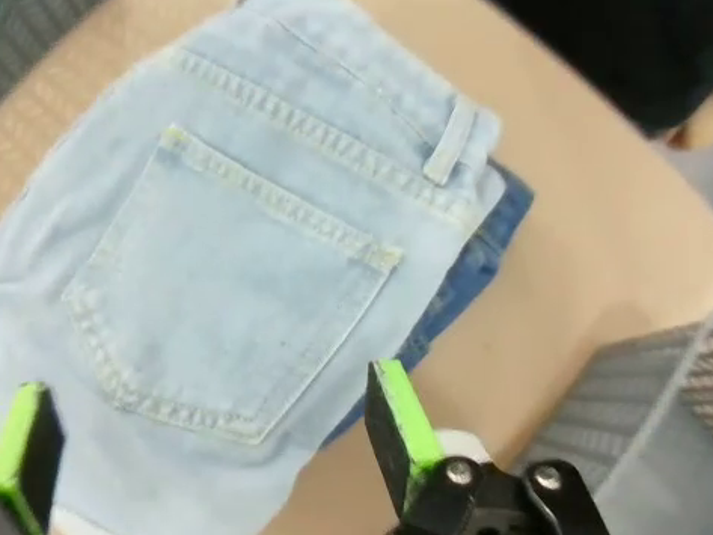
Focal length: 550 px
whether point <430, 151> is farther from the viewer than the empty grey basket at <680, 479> No
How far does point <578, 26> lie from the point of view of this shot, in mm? 426 millimetres
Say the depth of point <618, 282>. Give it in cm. 35.3 centimetres
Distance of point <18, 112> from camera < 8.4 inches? No
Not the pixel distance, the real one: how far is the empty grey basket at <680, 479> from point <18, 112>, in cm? 56.1 centimetres
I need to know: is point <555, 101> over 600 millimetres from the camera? No
